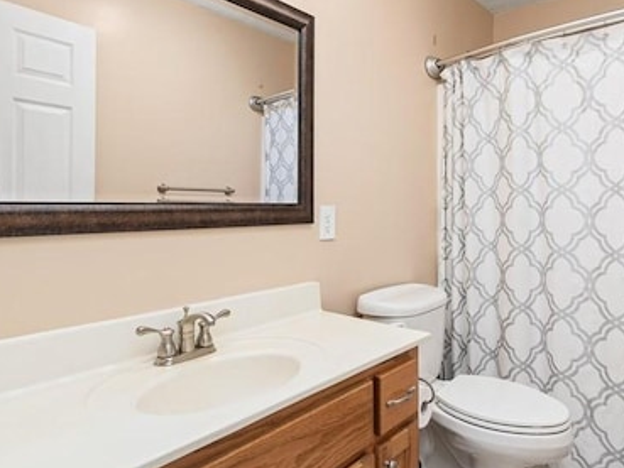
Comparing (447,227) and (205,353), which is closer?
(205,353)

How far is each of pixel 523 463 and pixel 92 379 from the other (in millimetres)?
1292

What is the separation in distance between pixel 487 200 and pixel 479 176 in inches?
4.7

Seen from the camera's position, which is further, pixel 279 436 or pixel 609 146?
pixel 609 146

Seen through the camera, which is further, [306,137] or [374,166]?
[374,166]

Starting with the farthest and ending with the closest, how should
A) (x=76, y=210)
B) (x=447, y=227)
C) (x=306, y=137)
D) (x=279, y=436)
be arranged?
(x=447, y=227) → (x=306, y=137) → (x=76, y=210) → (x=279, y=436)

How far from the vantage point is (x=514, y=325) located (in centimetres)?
189

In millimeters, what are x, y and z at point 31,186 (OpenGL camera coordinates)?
(-563, 104, -997)

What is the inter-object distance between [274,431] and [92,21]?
0.98 m

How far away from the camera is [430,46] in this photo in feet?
6.66

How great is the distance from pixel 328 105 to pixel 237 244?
60 centimetres

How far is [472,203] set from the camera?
200cm

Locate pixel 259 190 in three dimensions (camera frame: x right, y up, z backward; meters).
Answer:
(-0.15, 0.14, -1.40)

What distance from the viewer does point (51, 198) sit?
1.02 meters

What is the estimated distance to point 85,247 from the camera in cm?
107

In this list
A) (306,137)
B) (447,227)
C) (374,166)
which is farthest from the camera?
(447,227)

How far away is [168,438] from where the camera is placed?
2.45 ft

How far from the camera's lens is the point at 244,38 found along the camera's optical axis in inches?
52.2

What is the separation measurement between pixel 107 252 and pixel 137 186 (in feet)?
0.57

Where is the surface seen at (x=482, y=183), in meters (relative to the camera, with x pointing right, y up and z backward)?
(0.80, 0.24, -1.95)

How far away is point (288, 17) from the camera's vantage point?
139 centimetres

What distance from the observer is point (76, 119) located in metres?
1.05

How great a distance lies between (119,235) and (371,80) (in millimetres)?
1096
